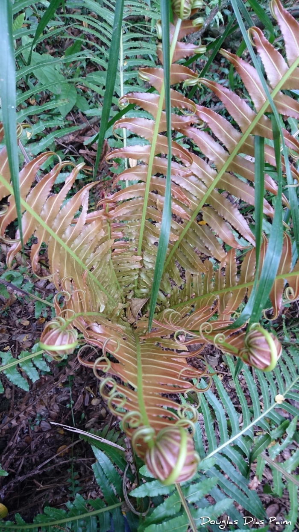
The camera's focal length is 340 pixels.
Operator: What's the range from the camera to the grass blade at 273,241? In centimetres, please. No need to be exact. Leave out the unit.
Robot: 40
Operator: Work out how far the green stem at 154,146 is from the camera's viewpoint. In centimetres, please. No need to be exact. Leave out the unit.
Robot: 54
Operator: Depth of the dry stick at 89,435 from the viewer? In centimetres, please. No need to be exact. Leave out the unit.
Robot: 67
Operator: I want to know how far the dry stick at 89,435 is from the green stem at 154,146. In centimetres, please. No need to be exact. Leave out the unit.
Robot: 55
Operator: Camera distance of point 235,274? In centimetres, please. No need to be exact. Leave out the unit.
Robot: 57
